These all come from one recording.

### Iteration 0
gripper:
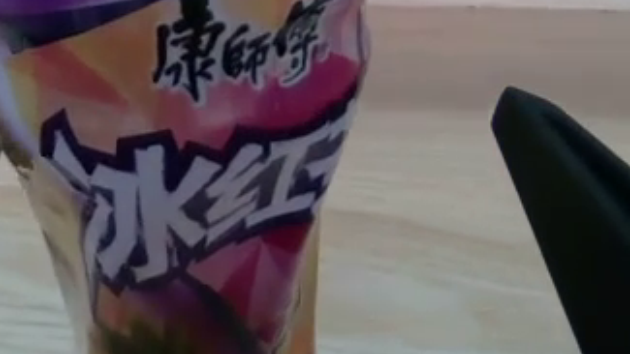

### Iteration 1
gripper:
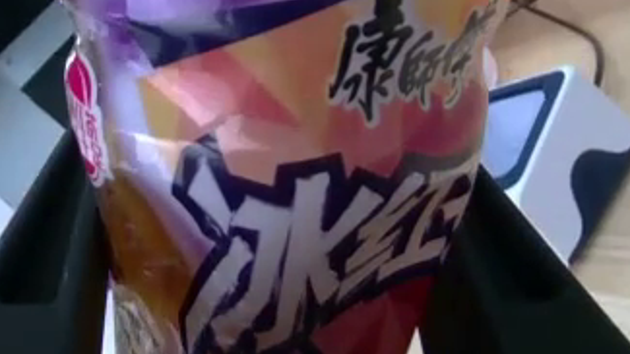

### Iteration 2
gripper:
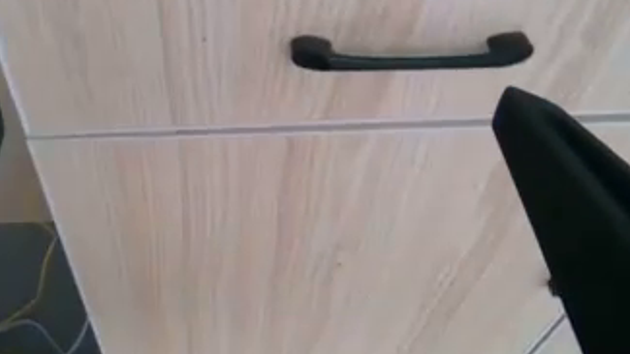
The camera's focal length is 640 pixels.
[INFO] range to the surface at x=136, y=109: 0.38 metres
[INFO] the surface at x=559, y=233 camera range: 0.11 metres
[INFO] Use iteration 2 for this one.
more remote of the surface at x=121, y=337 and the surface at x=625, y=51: the surface at x=121, y=337
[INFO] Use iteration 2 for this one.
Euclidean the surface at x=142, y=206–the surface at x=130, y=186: 0.03 metres
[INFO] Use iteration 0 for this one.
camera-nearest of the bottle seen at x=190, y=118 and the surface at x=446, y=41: the bottle seen at x=190, y=118
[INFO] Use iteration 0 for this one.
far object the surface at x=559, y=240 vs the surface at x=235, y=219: the surface at x=559, y=240
